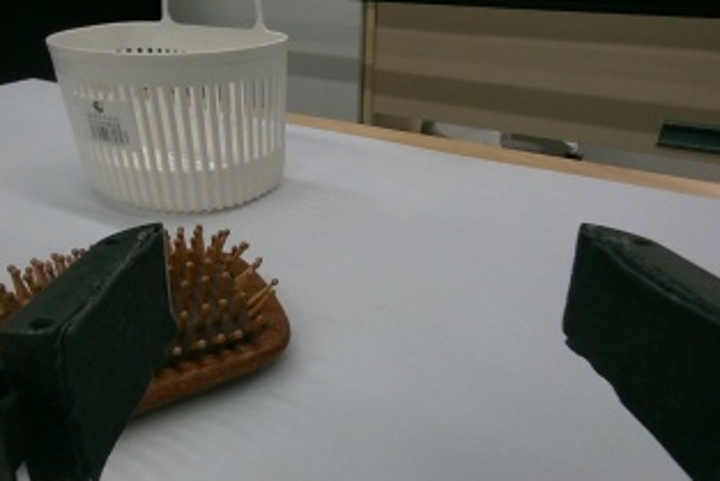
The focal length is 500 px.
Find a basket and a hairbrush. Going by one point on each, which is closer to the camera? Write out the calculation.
Basket: pixel (171, 116), depth ≈ 28.4 cm
Hairbrush: pixel (205, 323), depth ≈ 18.7 cm
Comparison: 18.7 < 28.4
Closer to the camera: hairbrush
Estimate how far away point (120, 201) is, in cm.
32.8
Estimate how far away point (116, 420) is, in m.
0.074
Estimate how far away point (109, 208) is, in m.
0.328
